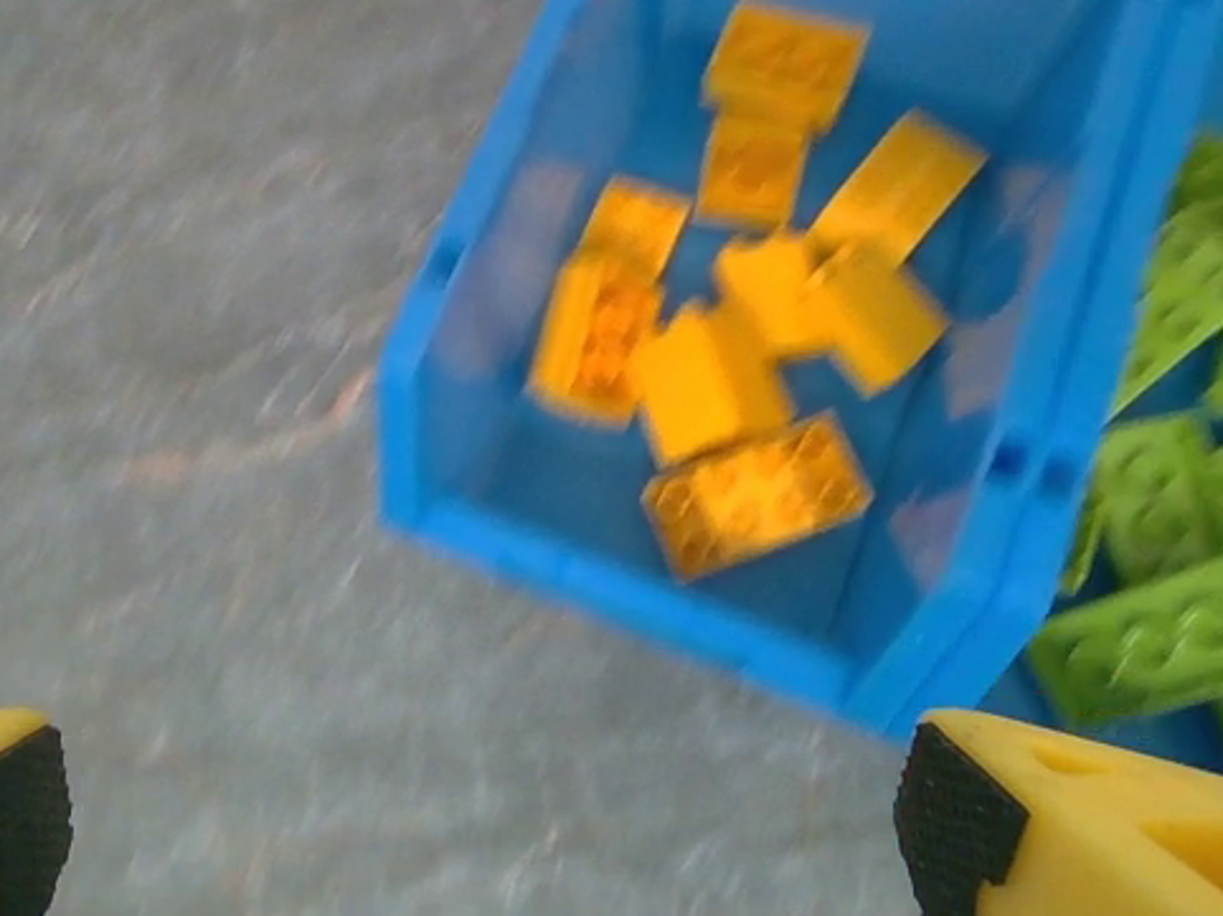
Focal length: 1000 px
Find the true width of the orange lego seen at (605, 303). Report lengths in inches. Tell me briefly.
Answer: Something like 1.3 in.
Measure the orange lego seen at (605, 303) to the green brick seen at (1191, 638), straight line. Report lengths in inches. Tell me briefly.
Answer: ~7.7 in
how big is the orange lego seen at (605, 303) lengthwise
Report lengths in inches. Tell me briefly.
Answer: 2.3 in end to end.
